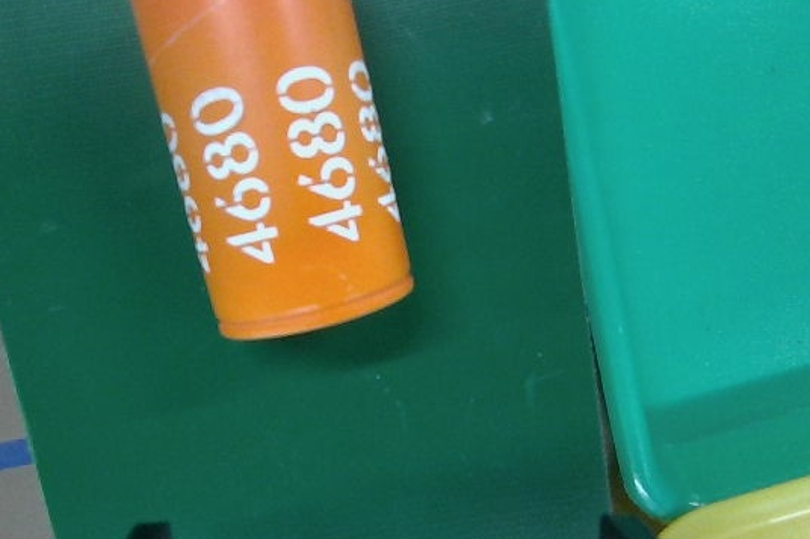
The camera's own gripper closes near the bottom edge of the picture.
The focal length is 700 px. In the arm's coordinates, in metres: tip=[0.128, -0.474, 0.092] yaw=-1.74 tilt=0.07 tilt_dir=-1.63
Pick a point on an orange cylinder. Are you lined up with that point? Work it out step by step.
Orange cylinder: at (241, 2)
Spot straight below the gripper: (367, 490)
Gap right in the picture ≈ -0.027 m
Gap up in the picture ≈ 0.114 m
Picture right, in the arm's axes = (cos(yaw), sin(yaw)) = (cos(-1.74), sin(-1.74)) = (-0.168, -0.986)
Picture up, in the arm's axes = (-sin(yaw), cos(yaw)) = (0.986, -0.168)
Move = gap right · picture right + gap up · picture up = -0.027 · (-0.168, -0.986) + 0.114 · (0.986, -0.168) = (0.117, 0.007) m
Target = tip + move = (0.128, -0.474) + (0.117, 0.007) = (0.245, -0.467) m
Distance to move = √(0.117² + 0.007²) = 0.117 m
Lined up (within 0.02 m)? 0.117 ≥ 0.02, so no
